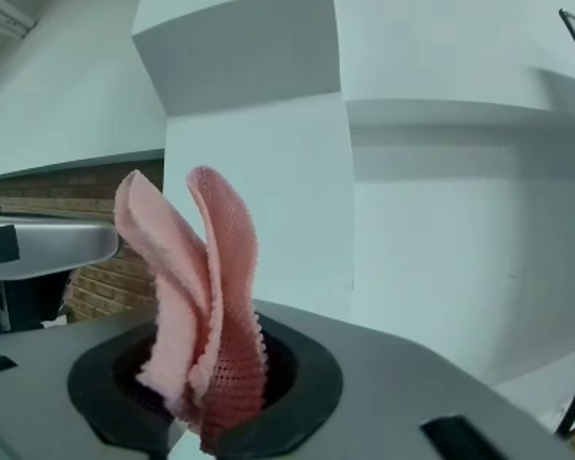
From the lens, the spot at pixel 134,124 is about 487 millimetres away.
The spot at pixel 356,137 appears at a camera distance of 591 millimetres.
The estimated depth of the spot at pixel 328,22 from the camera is 292 millimetres.
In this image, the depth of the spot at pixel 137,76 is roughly 473 millimetres.
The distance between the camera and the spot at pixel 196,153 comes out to 430 millimetres.
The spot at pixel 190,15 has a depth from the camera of 256 millimetres.
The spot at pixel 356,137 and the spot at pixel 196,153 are 437 millimetres apart.
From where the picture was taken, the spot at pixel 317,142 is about 412 millimetres away.
